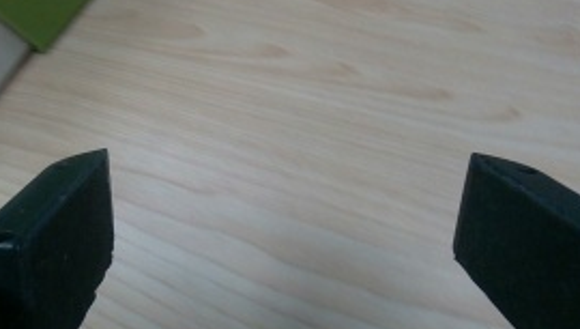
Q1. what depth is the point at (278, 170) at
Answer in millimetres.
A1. 209 mm

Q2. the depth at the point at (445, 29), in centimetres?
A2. 27.2 cm

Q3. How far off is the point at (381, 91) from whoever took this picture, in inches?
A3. 9.5 in

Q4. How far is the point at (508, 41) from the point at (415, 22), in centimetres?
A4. 5.0 cm

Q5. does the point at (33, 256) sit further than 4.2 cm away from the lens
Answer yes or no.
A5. yes

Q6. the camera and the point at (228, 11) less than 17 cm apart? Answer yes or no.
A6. no

